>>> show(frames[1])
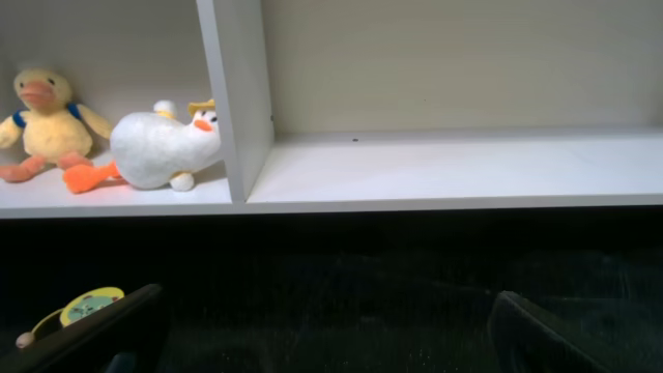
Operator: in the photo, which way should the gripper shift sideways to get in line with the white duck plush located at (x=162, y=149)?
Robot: left
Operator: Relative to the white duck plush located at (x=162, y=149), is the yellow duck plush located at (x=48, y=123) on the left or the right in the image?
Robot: left
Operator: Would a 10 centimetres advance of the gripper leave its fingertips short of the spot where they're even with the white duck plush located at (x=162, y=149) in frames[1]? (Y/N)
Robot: Y
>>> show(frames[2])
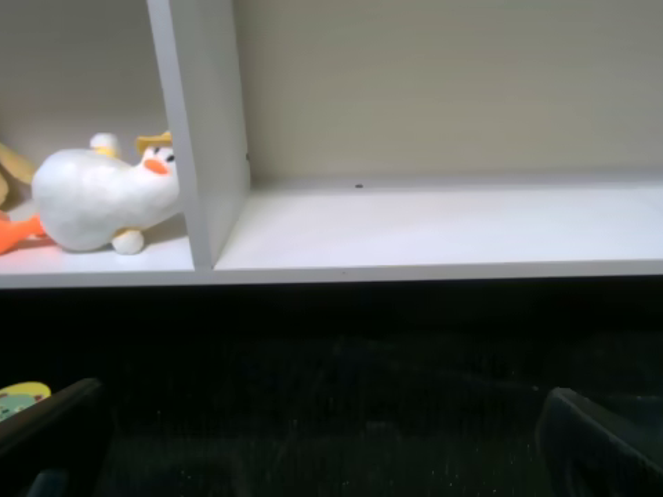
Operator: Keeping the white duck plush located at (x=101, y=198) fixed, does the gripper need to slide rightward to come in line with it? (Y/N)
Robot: N
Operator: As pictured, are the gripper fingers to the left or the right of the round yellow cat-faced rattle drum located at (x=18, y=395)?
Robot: right
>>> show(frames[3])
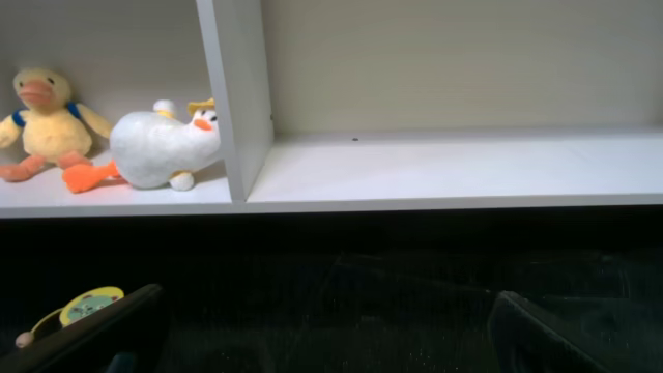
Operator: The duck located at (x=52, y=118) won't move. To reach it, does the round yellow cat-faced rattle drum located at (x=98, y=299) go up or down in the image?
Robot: up
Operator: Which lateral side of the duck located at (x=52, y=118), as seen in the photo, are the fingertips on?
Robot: right
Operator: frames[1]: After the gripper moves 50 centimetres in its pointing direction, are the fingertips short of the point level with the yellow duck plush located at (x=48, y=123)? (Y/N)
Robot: N
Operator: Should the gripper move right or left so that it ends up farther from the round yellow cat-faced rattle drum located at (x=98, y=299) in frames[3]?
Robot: right
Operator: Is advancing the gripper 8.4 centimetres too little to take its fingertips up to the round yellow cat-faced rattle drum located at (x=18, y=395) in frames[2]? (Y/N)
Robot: Y
